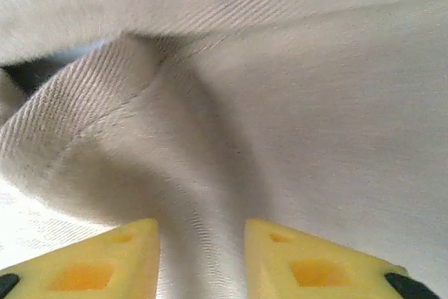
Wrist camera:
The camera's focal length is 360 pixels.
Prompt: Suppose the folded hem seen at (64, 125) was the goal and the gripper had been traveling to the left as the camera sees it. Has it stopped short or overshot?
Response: Stopped short.

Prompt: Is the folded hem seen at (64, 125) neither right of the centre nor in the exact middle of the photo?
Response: Yes.

